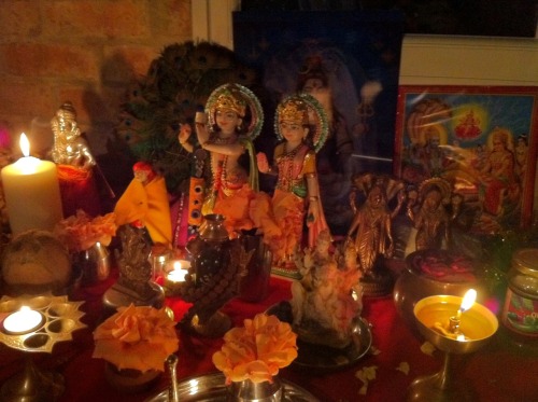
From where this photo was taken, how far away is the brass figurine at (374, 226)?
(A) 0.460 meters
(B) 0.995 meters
(B) 0.995 meters
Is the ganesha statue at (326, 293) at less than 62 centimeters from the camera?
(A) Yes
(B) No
(B) No
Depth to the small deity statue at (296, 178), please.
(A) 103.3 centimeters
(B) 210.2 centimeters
(A) 103.3 centimeters
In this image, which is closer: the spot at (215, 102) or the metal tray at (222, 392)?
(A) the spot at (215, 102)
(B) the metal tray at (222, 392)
(B) the metal tray at (222, 392)
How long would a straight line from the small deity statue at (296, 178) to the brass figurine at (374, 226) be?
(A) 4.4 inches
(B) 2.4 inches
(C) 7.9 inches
(A) 4.4 inches
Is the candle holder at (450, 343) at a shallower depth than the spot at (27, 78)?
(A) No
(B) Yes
(B) Yes
